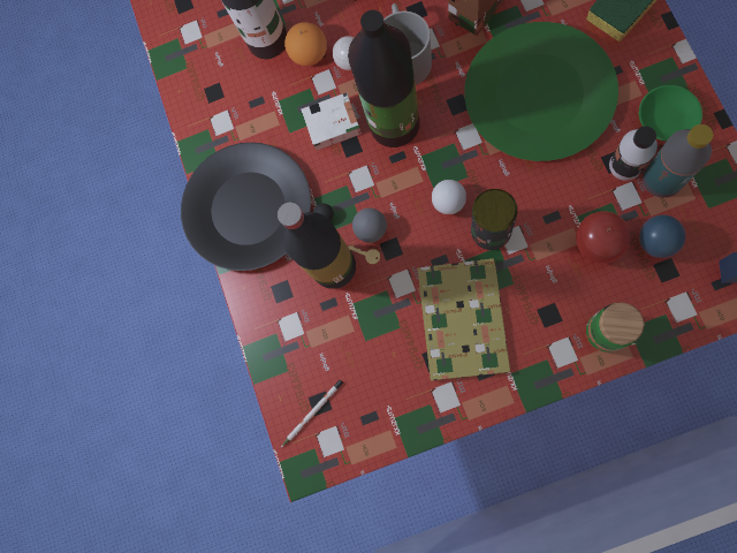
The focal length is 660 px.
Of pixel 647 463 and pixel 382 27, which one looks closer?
pixel 382 27

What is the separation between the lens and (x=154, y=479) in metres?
1.722

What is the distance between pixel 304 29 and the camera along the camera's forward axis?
1.138 metres

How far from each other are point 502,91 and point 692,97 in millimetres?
306

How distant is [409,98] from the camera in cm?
100.4

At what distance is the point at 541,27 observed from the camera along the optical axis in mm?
1137

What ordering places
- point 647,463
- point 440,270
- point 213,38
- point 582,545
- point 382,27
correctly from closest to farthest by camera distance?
point 382,27
point 582,545
point 440,270
point 213,38
point 647,463

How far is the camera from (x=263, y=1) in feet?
3.521

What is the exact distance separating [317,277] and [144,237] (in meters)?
1.013

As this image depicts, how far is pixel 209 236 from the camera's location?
1.144m

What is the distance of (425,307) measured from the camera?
1.067 metres

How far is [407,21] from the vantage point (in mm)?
1117

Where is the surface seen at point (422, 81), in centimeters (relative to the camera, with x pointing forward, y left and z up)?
(116.0, -9.4, 34.2)

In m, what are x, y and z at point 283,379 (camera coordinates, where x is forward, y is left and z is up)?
(1.087, 0.138, -0.168)

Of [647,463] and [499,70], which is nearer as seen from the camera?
[499,70]

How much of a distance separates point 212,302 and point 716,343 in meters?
1.289

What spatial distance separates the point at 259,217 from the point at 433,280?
320 millimetres
